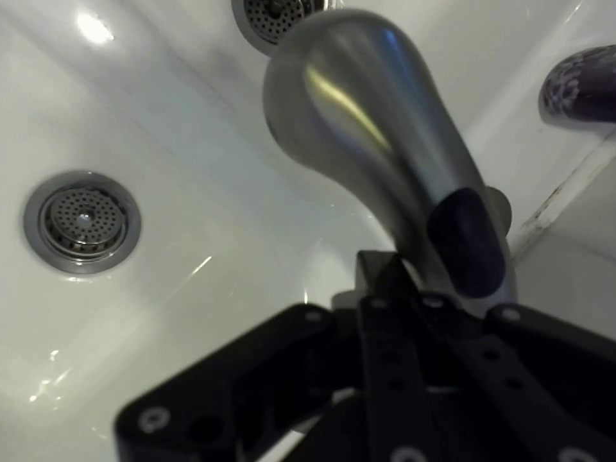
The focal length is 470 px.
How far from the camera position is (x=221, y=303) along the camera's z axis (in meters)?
0.506

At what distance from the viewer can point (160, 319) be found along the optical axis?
0.528m

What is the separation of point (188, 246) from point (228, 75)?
191 millimetres

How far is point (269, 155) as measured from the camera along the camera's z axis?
0.363m

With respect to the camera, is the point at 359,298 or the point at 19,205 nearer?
the point at 359,298

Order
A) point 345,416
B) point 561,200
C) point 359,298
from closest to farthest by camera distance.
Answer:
point 345,416 → point 359,298 → point 561,200

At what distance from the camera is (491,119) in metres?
0.375

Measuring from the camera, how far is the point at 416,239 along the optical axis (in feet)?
0.497

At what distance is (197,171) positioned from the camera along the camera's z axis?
0.345m

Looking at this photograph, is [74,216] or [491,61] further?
[74,216]

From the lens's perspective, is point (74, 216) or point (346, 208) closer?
point (346, 208)

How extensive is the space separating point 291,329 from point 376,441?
4.5 centimetres

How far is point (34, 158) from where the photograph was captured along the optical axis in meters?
0.455

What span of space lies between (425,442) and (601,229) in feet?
1.239

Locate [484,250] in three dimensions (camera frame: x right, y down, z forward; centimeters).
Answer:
(5.5, 0.6, 14.9)

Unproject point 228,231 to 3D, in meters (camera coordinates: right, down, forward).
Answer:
(-0.090, 0.000, 0.528)

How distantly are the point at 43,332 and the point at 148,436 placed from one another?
50.5cm

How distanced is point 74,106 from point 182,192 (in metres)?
0.133

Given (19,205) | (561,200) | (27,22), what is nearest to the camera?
(27,22)

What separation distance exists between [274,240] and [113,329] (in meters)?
0.266

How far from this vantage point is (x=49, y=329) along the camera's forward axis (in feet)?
1.668

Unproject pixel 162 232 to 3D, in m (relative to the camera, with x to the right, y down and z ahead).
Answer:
(-0.161, 0.002, 0.516)

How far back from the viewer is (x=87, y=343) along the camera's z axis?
0.523 meters
